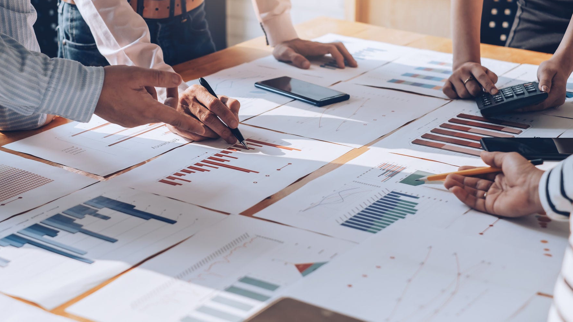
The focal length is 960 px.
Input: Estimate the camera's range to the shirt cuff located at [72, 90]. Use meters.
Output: about 1.25 m
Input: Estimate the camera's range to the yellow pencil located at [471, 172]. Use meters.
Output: about 1.20 m
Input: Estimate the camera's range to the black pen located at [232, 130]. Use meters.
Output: about 1.37 m
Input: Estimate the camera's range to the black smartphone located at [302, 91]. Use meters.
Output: about 1.56 m
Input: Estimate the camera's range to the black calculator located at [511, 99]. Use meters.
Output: about 1.42 m
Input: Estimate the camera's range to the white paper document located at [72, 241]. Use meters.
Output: about 1.11 m
